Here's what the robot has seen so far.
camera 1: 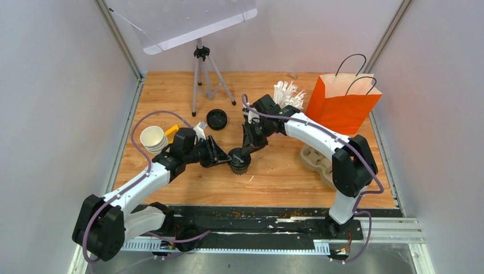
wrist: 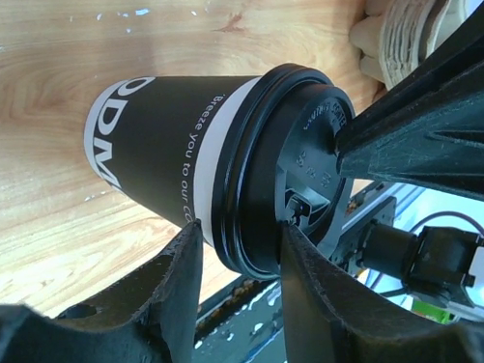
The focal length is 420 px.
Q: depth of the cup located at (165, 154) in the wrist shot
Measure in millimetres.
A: The cup located at (165, 154) in the wrist shot sits about 166 millimeters away.
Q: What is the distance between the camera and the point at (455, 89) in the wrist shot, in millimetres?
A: The camera is 140 millimeters from the point at (455, 89) in the wrist shot.
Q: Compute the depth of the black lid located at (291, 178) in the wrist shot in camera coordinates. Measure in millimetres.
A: 149 millimeters, roughly.
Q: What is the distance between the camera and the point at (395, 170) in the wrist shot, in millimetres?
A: Roughly 164 millimeters.
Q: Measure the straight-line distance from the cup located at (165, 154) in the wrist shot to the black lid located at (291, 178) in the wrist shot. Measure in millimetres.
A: Close to 51 millimeters.
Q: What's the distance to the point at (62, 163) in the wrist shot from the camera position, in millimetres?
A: The point at (62, 163) in the wrist shot sits about 209 millimeters away.
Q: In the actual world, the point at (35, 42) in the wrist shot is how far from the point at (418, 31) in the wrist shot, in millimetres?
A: 297 millimeters
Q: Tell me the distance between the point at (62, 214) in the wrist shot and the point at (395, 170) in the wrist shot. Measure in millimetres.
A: Around 163 millimeters, point to point.
